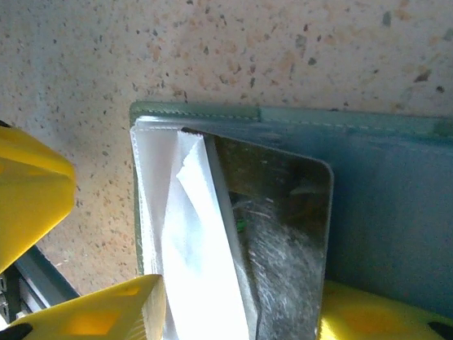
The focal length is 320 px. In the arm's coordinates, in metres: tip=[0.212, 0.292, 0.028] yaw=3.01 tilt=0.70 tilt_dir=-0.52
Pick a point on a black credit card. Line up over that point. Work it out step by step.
Black credit card: at (278, 217)
Going straight down, the gripper lands at: (234, 283)
Offset right in the image: about 0.014 m
Offset up in the image: about 0.024 m
Image right, in the arm's axes = (cos(yaw), sin(yaw)) = (cos(3.01), sin(3.01)) = (-0.991, 0.131)
Image up, in the arm's axes = (-sin(yaw), cos(yaw)) = (-0.131, -0.991)
Move = offset right * image right + offset up * image up = 0.014 * (-0.991, 0.131) + 0.024 * (-0.131, -0.991) = (-0.017, -0.022) m
Goal = tip + move = (0.212, 0.292) + (-0.017, -0.022) = (0.195, 0.270) m
Length of the move = sqrt((-0.017)^2 + (-0.022)^2) = 0.028 m
Lined up to begin with (within 0.02 m)? 0.028 >= 0.02, so no
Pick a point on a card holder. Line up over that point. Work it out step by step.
Card holder: at (400, 176)
Going straight down, the gripper lands at: (234, 283)
Offset right in the image: about 0.039 m
Offset up in the image: about 0.035 m
Image right, in the arm's axes = (cos(yaw), sin(yaw)) = (cos(3.01), sin(3.01)) = (-0.991, 0.131)
Image up, in the arm's axes = (-sin(yaw), cos(yaw)) = (-0.131, -0.991)
Move = offset right * image right + offset up * image up = 0.039 * (-0.991, 0.131) + 0.035 * (-0.131, -0.991) = (-0.043, -0.030) m
Goal = tip + move = (0.212, 0.292) + (-0.043, -0.030) = (0.169, 0.262) m
Length of the move = sqrt((-0.043)^2 + (-0.030)^2) = 0.052 m
Lined up to begin with (within 0.02 m)? 0.052 >= 0.02, so no
